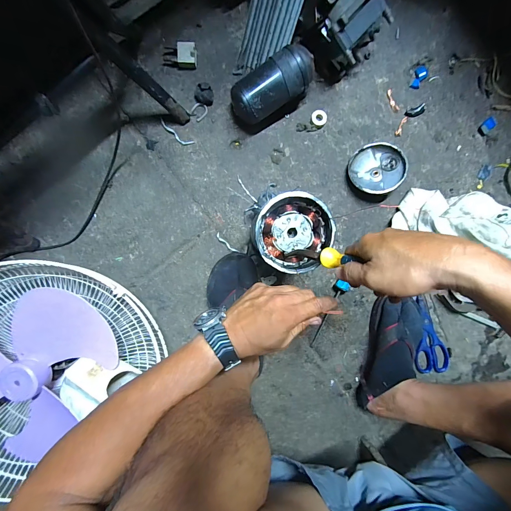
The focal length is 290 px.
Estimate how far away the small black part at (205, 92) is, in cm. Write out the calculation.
Edge pixels: (205, 82), (206, 106)
Physical span ~ 4.8 cm
Span in the image = sqrt((206 - 205)**2 + (106 - 82)**2) = 24 px
Distance from the camera = focal length * physical span / span in the image = 290 * 4.8 / 24 = 58.0 cm
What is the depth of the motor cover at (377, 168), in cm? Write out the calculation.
Edge pixels: (346, 168), (408, 168)
Physical span ~ 12.4 cm
Span in the image = 408 - 346 = 62 px
Distance from the camera = focal length * physical span / span in the image = 290 * 12.4 / 62 = 58.0 cm
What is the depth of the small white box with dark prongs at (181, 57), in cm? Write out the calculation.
Edge pixels: (162, 55), (197, 55)
Physical span ~ 6.8 cm
Span in the image = 197 - 162 = 35 px
Distance from the camera = focal length * physical span / span in the image = 290 * 6.8 / 35 = 56.3 cm
